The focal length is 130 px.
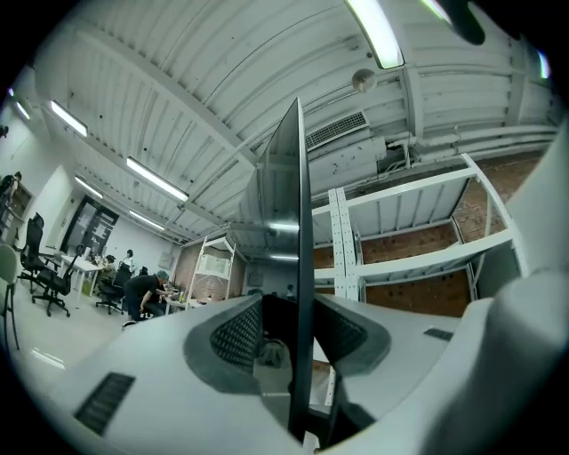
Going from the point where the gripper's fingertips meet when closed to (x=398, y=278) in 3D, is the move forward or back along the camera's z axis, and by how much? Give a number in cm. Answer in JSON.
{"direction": "forward", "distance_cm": 70.6}

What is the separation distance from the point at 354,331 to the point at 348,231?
2.416 feet

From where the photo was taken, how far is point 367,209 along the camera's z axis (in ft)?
2.67

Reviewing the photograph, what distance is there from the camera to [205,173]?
196.8cm

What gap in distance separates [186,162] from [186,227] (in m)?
3.07

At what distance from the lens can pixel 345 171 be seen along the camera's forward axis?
135.3cm

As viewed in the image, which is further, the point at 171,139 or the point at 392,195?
the point at 171,139

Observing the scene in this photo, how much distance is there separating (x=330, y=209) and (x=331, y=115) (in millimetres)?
1109

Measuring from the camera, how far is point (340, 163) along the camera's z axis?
1268 millimetres

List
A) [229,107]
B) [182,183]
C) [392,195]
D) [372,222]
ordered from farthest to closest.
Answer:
[182,183]
[229,107]
[372,222]
[392,195]

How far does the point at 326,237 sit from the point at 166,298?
3.33 meters

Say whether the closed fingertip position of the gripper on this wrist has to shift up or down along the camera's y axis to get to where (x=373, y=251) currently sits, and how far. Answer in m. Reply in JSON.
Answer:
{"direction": "down", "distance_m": 0.167}

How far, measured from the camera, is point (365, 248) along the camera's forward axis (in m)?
1.19

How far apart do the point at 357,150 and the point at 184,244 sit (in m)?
5.96

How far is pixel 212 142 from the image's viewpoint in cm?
148.8

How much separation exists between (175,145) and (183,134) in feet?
0.90

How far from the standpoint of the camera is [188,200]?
260.0cm

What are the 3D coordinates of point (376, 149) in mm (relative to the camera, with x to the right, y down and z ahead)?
(897, -760, 1045)

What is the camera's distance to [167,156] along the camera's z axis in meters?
1.62

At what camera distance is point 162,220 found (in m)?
3.52

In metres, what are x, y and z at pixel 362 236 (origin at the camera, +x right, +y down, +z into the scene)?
(0.756, 0.087, 1.192)

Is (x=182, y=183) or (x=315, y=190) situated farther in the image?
(x=182, y=183)

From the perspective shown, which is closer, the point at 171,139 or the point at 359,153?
the point at 359,153

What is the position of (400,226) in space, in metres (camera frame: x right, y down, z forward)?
(1.014, -0.015, 0.957)

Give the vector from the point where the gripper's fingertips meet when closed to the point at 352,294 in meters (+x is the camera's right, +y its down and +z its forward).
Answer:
(0.326, 0.273, 0.466)

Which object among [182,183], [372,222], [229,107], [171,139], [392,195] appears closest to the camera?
[392,195]

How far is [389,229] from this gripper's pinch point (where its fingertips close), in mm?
1312
